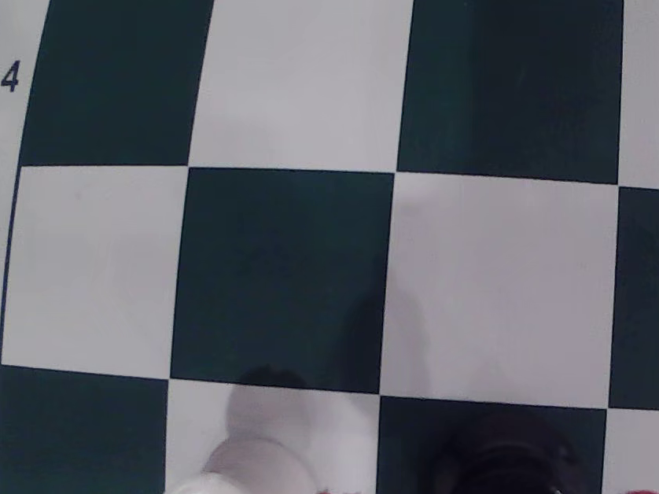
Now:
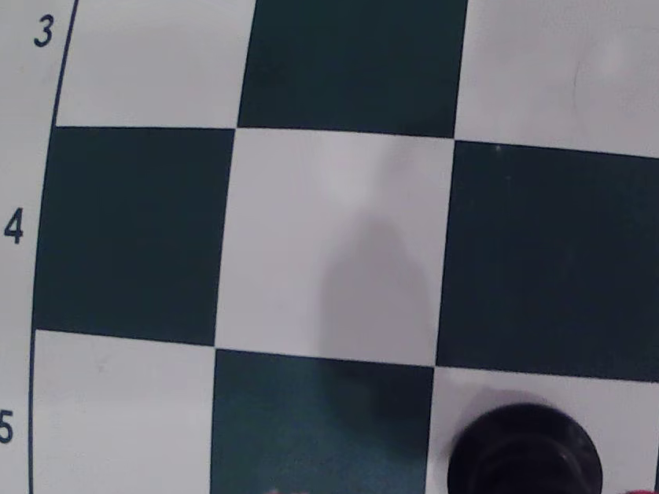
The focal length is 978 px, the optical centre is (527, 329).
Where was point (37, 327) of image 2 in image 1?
[23, 164]
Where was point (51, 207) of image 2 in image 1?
[47, 57]
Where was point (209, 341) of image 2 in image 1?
[183, 161]
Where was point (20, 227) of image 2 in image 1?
[16, 77]
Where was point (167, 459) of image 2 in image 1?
[136, 279]
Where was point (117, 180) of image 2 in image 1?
[108, 29]
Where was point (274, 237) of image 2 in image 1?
[249, 65]
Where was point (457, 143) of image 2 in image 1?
out of view
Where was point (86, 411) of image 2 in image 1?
[62, 240]
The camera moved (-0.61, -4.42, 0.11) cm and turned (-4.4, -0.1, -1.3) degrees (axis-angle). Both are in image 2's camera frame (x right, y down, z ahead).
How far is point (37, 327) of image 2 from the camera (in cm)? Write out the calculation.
Same point in image 1: (23, 164)
Lens distortion: too large to triangulate
Depth by eye ~ 15.3 cm
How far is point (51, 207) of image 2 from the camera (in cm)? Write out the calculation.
Same point in image 1: (47, 57)
Lens distortion: too large to triangulate
Depth by eye ~ 15.2 cm
